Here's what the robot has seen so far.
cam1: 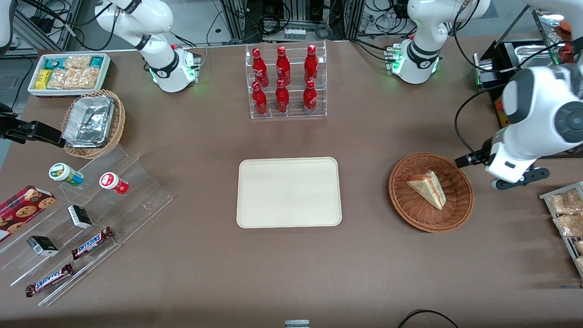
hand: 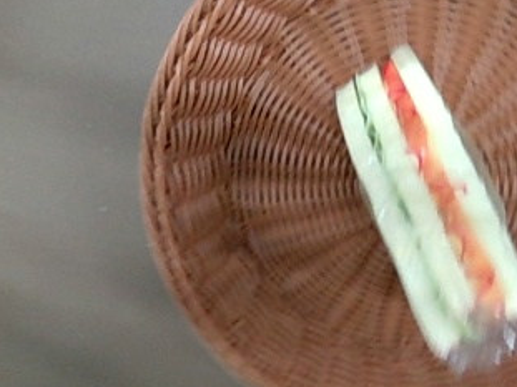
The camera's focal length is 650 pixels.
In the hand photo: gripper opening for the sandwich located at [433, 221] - 5.3 cm.
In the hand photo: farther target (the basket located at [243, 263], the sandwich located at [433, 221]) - The basket.
